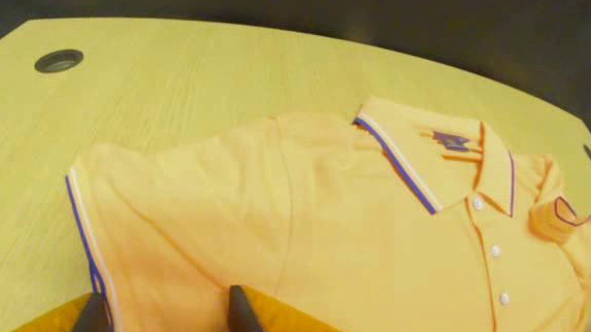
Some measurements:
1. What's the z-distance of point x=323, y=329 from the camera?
11.3 cm.
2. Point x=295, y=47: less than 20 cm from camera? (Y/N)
N.
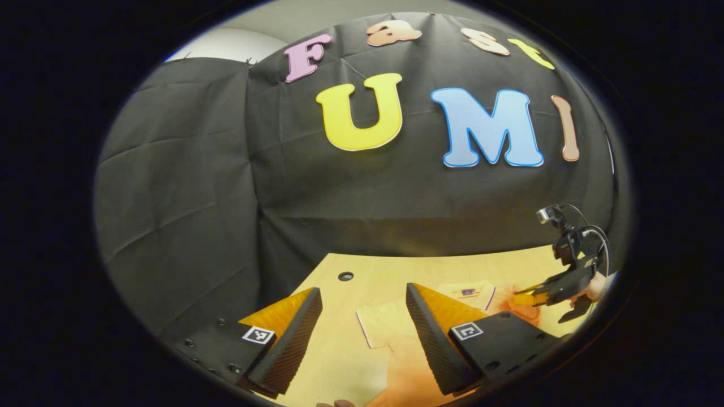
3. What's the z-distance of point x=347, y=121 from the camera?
59.0 cm.
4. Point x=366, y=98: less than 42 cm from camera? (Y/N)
N.
